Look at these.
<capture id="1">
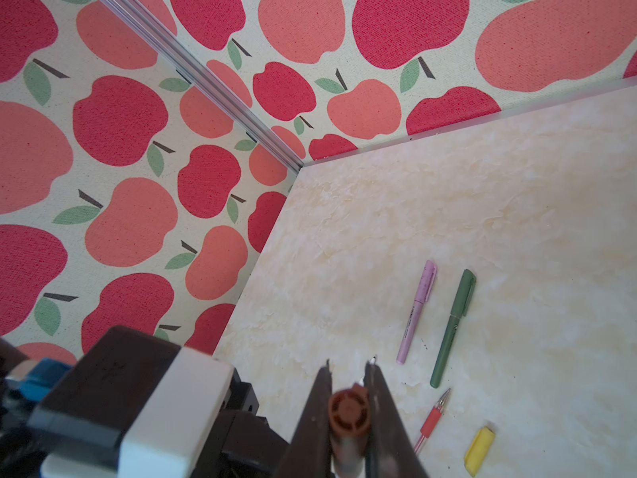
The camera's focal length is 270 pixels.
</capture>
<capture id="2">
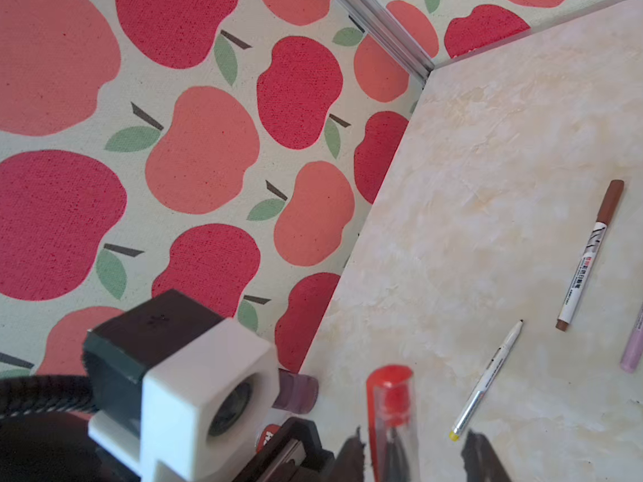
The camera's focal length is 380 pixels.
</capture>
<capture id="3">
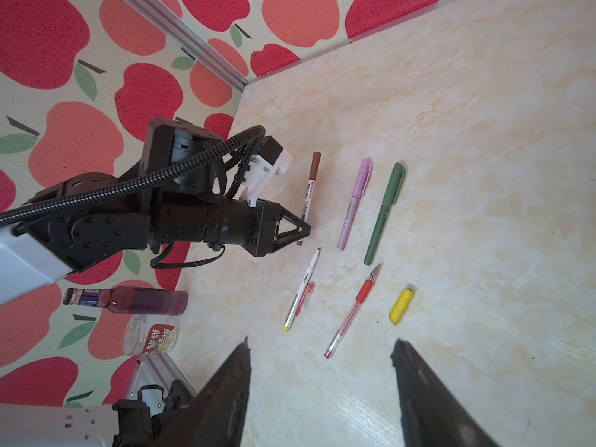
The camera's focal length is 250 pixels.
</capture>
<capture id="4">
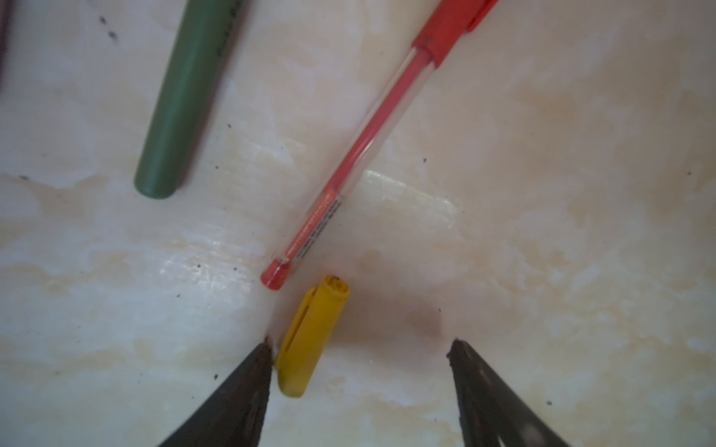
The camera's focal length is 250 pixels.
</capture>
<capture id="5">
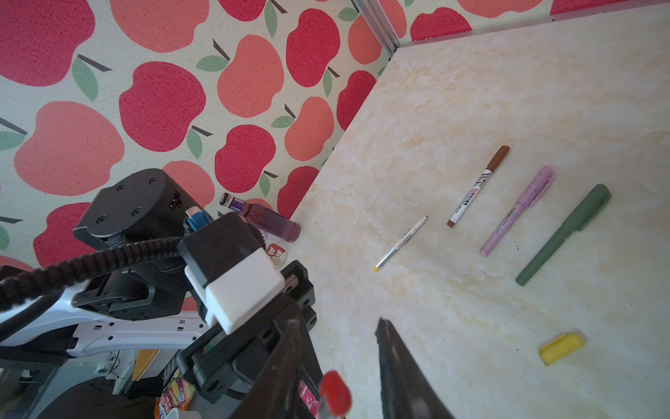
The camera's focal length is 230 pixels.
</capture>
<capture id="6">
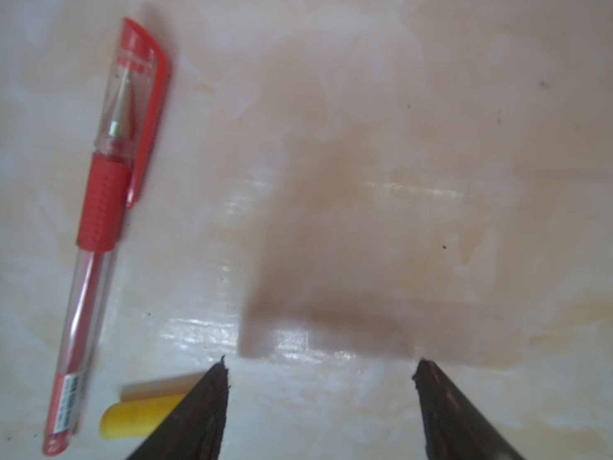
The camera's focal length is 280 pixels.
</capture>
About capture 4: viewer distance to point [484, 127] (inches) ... 3.4
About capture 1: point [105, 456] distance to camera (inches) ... 3.5
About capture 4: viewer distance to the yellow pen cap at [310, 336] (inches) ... 3.4
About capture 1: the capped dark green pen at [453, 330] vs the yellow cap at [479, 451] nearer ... yellow cap
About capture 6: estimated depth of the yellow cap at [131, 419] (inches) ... 4.5
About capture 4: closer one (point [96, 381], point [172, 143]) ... point [172, 143]
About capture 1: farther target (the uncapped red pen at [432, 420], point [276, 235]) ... point [276, 235]
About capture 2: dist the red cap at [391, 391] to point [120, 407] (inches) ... 3.4
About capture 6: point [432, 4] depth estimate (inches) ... 3.1
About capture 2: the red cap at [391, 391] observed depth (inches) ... 3.2
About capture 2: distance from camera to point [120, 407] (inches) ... 5.1
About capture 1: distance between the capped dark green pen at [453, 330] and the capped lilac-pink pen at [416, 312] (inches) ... 2.1
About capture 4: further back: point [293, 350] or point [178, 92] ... point [293, 350]
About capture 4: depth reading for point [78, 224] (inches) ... 3.1
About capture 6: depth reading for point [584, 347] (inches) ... 3.8
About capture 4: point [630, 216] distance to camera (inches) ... 4.0
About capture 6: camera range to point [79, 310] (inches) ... 4.1
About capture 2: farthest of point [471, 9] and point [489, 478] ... point [471, 9]
